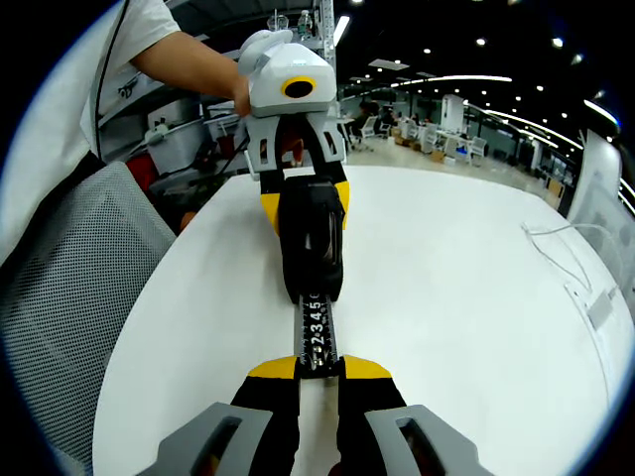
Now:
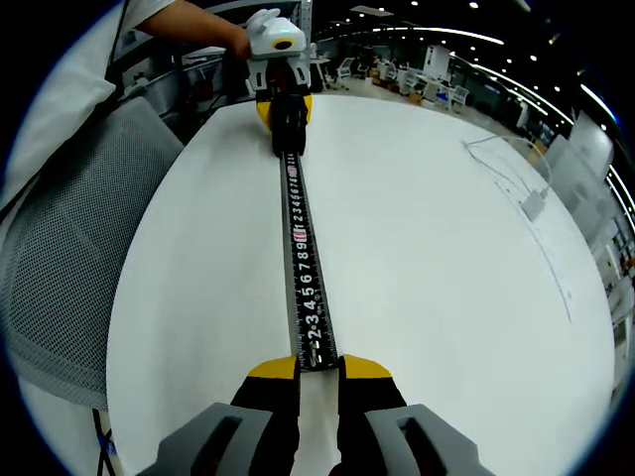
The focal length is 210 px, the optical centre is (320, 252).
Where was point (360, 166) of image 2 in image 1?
[426, 320]
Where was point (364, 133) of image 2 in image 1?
[420, 237]
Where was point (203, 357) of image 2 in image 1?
out of view
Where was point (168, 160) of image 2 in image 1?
[156, 250]
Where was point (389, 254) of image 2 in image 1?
out of view
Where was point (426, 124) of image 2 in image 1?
[479, 204]
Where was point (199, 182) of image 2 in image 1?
[174, 331]
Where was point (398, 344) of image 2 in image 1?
out of view
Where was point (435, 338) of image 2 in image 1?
out of view
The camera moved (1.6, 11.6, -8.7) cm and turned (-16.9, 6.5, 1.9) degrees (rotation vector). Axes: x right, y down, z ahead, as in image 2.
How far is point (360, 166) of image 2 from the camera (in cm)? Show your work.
Same point in image 1: (426, 320)
Lens distortion: too large to triangulate
Depth by eye ≈ 25.0 cm
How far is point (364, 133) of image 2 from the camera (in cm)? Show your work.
Same point in image 1: (420, 237)
Lens distortion: too large to triangulate
Depth by eye ≈ 31.4 cm
